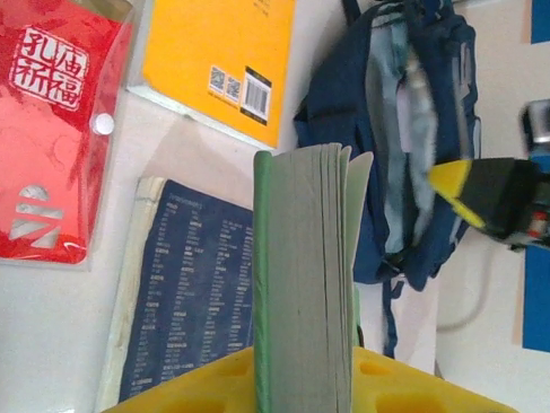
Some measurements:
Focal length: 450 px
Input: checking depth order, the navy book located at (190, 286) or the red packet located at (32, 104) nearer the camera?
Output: red packet
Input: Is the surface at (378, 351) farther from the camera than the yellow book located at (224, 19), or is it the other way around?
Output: surface at (378, 351)
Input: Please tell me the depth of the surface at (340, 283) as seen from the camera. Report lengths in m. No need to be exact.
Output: 0.06
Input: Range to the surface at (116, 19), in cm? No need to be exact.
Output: 27
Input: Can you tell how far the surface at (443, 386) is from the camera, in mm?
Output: 71
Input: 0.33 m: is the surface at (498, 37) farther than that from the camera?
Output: Yes.
